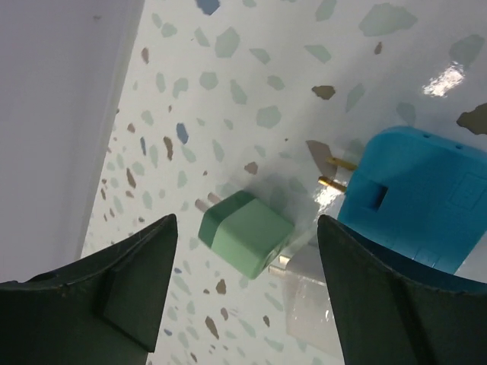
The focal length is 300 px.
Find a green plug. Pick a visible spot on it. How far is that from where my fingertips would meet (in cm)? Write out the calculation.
Where the fingertips would meet: at (246, 223), depth ≈ 14.9 cm
Green plug: at (240, 228), depth ≈ 17.3 cm
Forward = object depth - fingertip depth = 17.3 - 14.9 = 2.4 cm
Right of the fingertips ≈ -0.4 cm
Down from the fingertips ≈ 0.6 cm
Distance = √(forward² + right² + down²) = √(2.4² + (-0.4)² + 0.6²) = 2.5 cm
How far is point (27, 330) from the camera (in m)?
0.05
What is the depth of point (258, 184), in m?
0.20
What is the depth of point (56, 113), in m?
0.26
